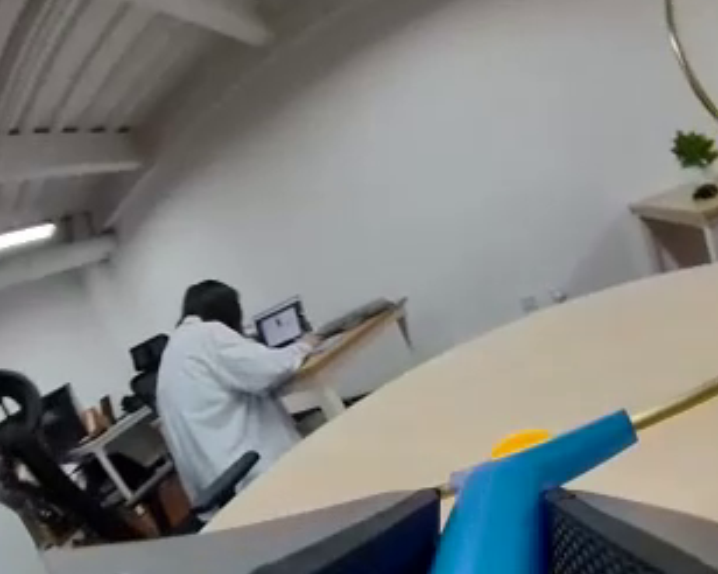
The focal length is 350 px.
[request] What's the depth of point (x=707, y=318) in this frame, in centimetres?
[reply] 29.4 cm
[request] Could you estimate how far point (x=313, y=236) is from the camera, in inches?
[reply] 104.7 in
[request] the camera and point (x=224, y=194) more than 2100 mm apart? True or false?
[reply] true
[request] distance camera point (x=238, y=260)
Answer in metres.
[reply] 3.046 m
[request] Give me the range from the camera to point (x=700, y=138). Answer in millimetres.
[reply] 1050 mm
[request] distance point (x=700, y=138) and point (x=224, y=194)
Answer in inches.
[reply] 126.3 in
